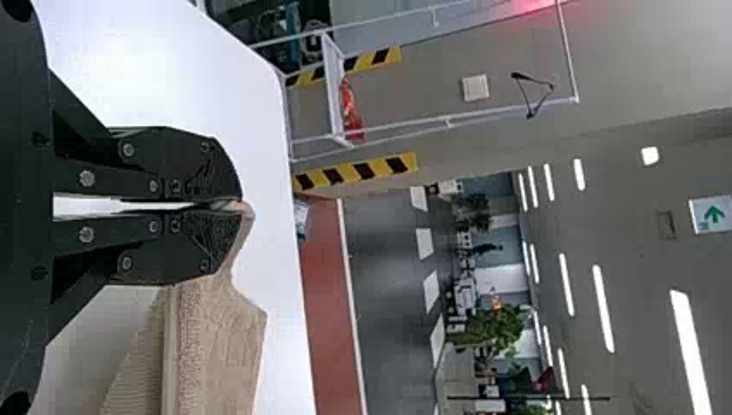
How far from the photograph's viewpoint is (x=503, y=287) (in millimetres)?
12179

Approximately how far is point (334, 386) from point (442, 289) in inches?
261.16

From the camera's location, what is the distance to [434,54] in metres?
2.051

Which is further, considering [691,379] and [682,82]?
[691,379]

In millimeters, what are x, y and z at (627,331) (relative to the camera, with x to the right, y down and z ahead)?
(3369, 1614, 4772)

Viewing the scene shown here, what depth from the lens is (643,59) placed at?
5.711 feet

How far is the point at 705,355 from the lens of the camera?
120.41 inches

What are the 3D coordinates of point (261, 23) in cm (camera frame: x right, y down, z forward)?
(-66.7, -116.4, 237.2)

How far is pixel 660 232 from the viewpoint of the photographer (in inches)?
135.69

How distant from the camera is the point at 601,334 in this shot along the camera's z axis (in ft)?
19.380

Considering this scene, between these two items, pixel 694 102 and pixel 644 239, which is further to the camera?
pixel 644 239

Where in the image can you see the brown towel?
(221, 346)

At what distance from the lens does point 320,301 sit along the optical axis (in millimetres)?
2636

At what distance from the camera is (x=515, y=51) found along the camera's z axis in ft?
6.301

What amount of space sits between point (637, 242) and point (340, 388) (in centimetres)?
355.4

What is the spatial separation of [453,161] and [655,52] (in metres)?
1.044

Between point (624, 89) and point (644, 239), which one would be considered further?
point (644, 239)

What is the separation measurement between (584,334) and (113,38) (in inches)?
327.13
